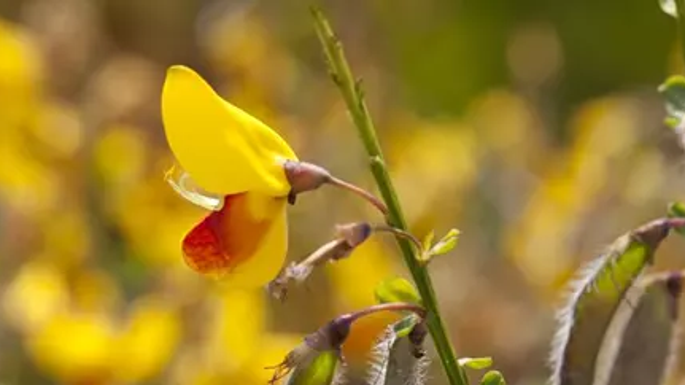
Query: Can you measure pixel (x=620, y=274) to the yellow flower at (x=228, y=180)? Use inches. Round it.
Result: 3in.
Query: Compute the depth of pixel (x=620, y=274) in camera coordinates. Use inches. Round it.
Result: 15in.
Query: How much distance separates the camera from the ridged green stem at (x=437, y=328)? Use inches. Round it.
Result: 14in.
Query: Report the depth value at pixel (x=256, y=220). Use inches. Round it.
Result: 14in.
Query: Find the distance between the yellow flower at (x=228, y=180) and the camera. Use inches. Round it.
Result: 14in.
